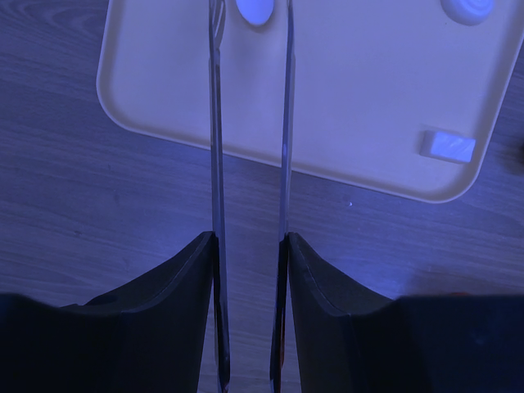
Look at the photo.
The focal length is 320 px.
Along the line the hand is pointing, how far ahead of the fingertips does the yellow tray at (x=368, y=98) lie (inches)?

5.7

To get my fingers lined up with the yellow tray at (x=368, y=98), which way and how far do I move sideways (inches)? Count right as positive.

3.6

